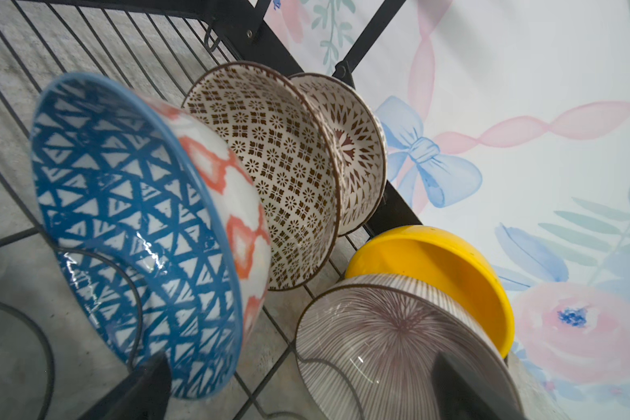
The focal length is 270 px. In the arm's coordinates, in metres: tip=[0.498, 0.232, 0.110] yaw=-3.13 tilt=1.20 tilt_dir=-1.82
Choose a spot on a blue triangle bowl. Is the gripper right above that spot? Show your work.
Blue triangle bowl: at (124, 221)
Where the gripper would land: (212, 395)
Offset right in the picture ≈ -0.070 m
Offset up in the picture ≈ 0.068 m
Picture right, in the arm's axes = (cos(yaw), sin(yaw)) = (cos(-3.13), sin(-3.13)) = (-1.000, -0.012)
Picture up, in the arm's axes = (-sin(yaw), cos(yaw)) = (0.012, -1.000)
Move = offset right * picture right + offset up * picture up = -0.070 * (-1.000, -0.012) + 0.068 * (0.012, -1.000) = (0.071, -0.067) m
New position = tip + move = (0.498, 0.232) + (0.071, -0.067) = (0.569, 0.165) m
Length of the move = sqrt(0.071^2 + (-0.067)^2) = 0.098 m
Lined up (within 0.02 m)? 0.098 >= 0.02, so no
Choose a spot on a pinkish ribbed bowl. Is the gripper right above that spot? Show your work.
Pinkish ribbed bowl: at (388, 347)
Where the gripper would land: (212, 395)
Offset right in the picture ≈ 0.104 m
Offset up in the picture ≈ 0.027 m
Picture right, in the arm's axes = (cos(yaw), sin(yaw)) = (cos(-3.13), sin(-3.13)) = (-1.000, -0.012)
Picture up, in the arm's axes = (-sin(yaw), cos(yaw)) = (0.012, -1.000)
Move = offset right * picture right + offset up * picture up = 0.104 * (-1.000, -0.012) + 0.027 * (0.012, -1.000) = (-0.104, -0.028) m
New position = tip + move = (0.498, 0.232) + (-0.104, -0.028) = (0.394, 0.204) m
Length of the move = sqrt((-0.104)^2 + (-0.028)^2) = 0.108 m
Lined up (within 0.02 m)? 0.108 >= 0.02, so no
